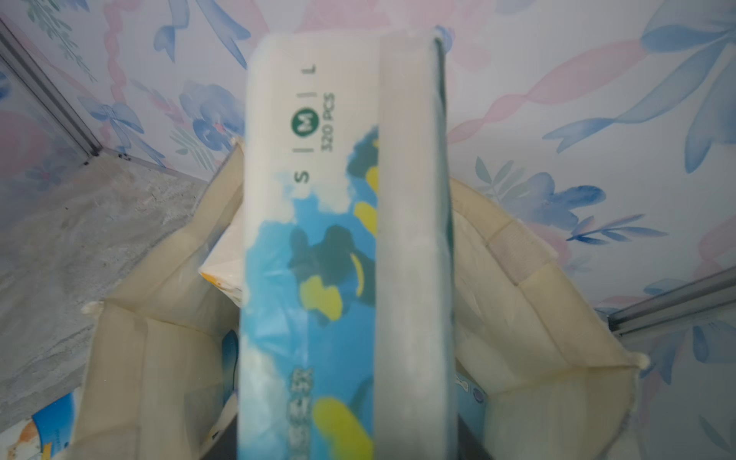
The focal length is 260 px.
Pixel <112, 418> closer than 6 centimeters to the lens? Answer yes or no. No
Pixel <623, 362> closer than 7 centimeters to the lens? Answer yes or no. No
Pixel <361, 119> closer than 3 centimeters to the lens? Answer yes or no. No
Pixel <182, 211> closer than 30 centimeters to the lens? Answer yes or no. No
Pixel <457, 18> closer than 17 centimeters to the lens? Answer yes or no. No
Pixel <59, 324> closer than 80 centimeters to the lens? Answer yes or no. Yes
